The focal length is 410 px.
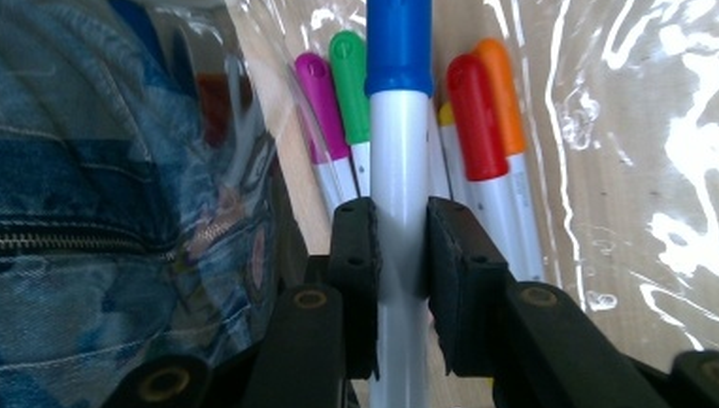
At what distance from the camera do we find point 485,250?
8.2 cm

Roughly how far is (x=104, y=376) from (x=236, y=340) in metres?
0.071

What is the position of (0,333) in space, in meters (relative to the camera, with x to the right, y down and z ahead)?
(-0.140, 0.051, 0.161)

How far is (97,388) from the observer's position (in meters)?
0.187

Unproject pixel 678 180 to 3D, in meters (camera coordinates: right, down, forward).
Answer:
(0.134, -0.010, 0.170)

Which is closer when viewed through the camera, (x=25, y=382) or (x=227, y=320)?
(x=25, y=382)

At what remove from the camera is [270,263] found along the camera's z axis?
0.768ft

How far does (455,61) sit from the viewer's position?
159mm

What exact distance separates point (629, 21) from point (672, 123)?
45 mm

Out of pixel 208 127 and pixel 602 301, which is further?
pixel 208 127

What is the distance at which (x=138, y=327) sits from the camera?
203 mm

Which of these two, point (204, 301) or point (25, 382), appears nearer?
point (25, 382)

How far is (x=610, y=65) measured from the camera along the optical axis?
0.543ft

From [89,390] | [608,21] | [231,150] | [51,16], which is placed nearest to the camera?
[608,21]

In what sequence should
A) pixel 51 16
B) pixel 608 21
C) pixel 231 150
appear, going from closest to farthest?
pixel 608 21 < pixel 231 150 < pixel 51 16

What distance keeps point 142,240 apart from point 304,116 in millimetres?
117

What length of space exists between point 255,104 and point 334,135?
0.162 ft

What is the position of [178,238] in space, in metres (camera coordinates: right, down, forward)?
(-0.105, 0.020, 0.238)

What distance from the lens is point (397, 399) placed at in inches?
4.19

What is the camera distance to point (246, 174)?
0.232 metres

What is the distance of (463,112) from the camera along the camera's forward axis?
16.0 cm

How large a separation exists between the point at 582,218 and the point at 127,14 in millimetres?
303

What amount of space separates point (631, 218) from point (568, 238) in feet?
0.088
